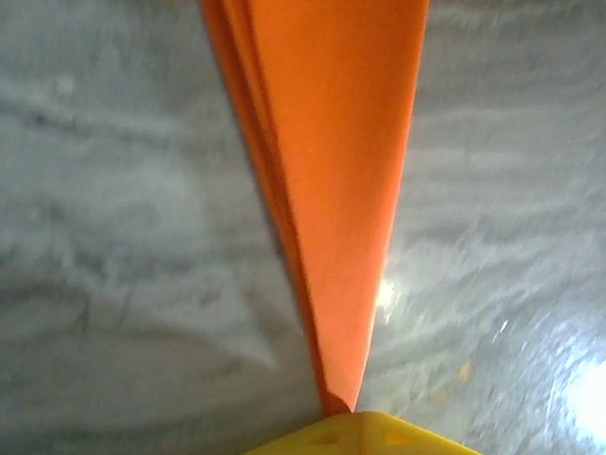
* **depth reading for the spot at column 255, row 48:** 6.8 centimetres
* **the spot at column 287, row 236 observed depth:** 7.6 centimetres
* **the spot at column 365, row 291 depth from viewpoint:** 8.4 centimetres
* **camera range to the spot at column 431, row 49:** 7.9 centimetres
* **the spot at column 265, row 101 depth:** 7.0 centimetres
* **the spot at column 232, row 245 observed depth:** 7.3 centimetres
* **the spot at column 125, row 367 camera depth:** 7.1 centimetres
